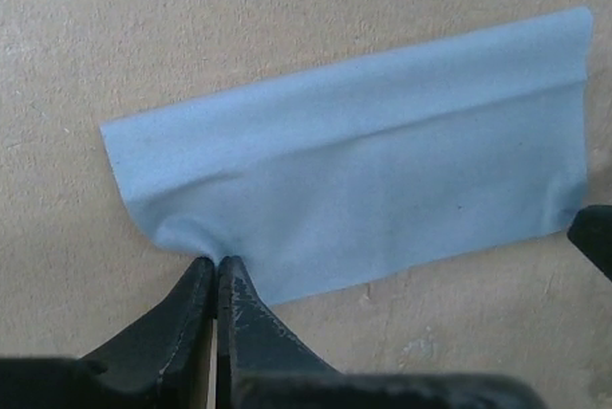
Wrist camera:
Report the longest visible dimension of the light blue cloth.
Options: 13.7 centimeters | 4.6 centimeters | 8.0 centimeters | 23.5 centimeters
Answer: 13.7 centimeters
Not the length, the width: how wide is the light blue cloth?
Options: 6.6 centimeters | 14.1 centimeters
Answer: 6.6 centimeters
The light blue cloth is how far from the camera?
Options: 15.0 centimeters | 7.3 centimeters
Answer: 15.0 centimeters
